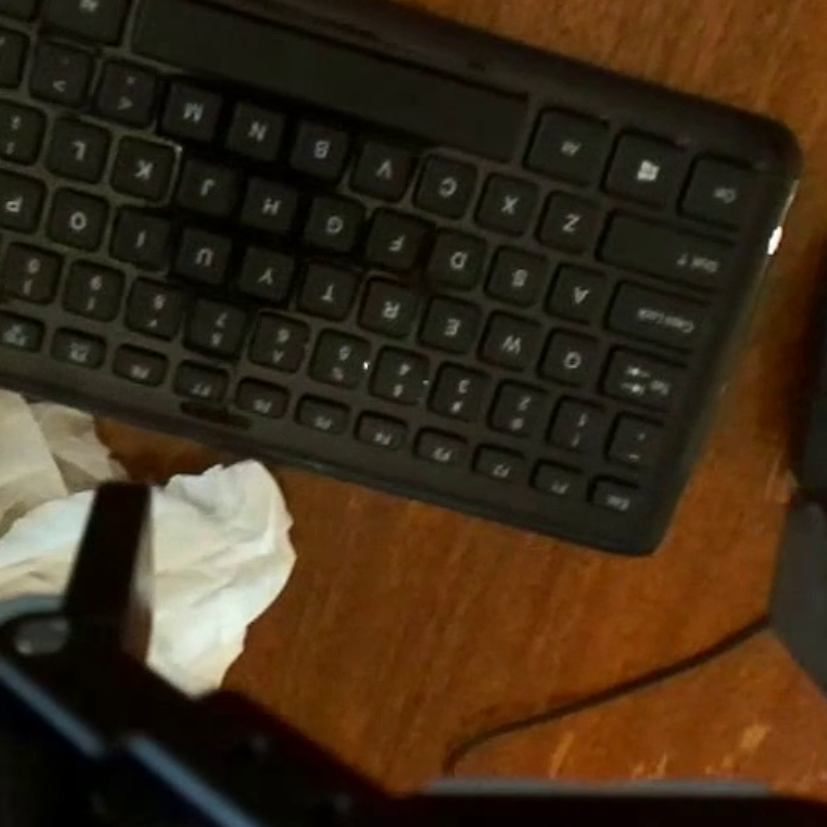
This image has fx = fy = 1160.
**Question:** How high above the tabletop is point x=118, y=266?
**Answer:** It's 2.0 centimetres up.

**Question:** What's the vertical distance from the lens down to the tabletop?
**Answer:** It's 35.4 centimetres up.

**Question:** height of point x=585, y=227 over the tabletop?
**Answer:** It's 2.0 centimetres up.

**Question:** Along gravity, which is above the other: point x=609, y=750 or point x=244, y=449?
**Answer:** Point x=244, y=449 is higher.

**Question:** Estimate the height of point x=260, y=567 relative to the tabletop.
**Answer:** Its height is 1.7 centimetres.

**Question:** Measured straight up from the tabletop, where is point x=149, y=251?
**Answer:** It's 2.3 centimetres up.

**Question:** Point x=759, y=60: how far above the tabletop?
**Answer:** It's 0.0 centimetres up.

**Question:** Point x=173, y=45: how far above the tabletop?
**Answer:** It's 1.8 centimetres up.

